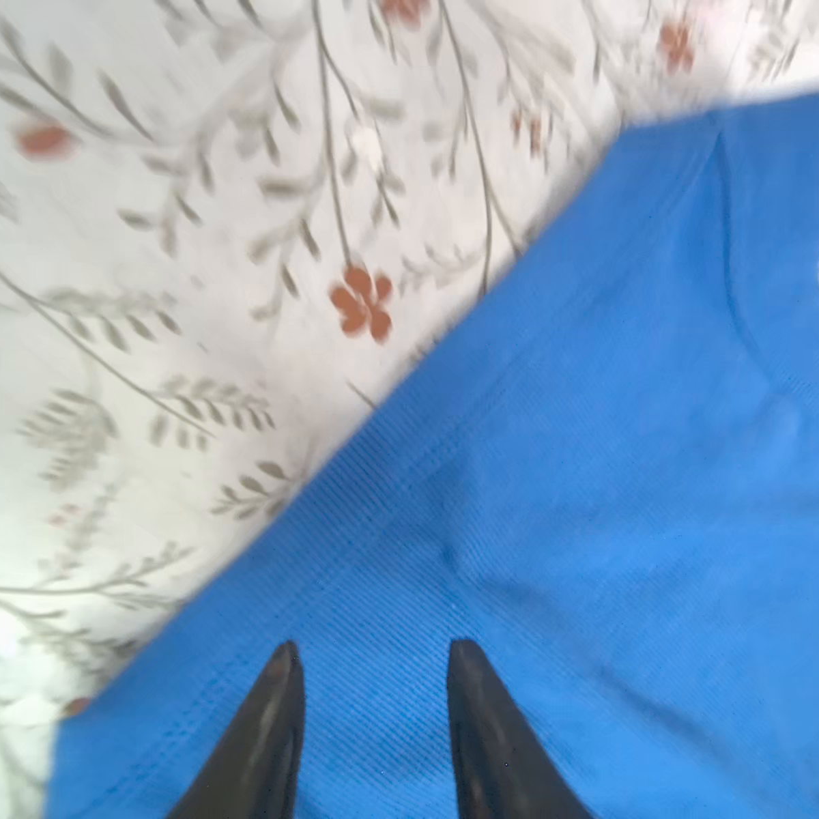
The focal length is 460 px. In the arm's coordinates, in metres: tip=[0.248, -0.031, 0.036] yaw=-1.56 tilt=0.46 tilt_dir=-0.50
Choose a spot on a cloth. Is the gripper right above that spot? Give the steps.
Cloth: at (740, 547)
Where the gripper would land: (349, 592)
Offset right in the image ≈ 0.139 m
Offset up in the image ≈ -0.001 m
Image right, in the arm's axes = (cos(yaw), sin(yaw)) = (cos(-1.56), sin(-1.56)) = (0.011, -1.000)
Image up, in the arm's axes = (-sin(yaw), cos(yaw)) = (1.000, 0.011)
Move = offset right × image right + offset up × image up = 0.139 × (0.011, -1.000) + (-0.001) × (1.000, 0.011) = (0.001, -0.139) m
New position = tip + move = (0.248, -0.031) + (0.001, -0.139) = (0.249, -0.170) m
Length of the move = √(0.001² + (-0.139)²) = 0.139 m
Lined up (within 0.02 m)? 0.139 ≥ 0.02, so no
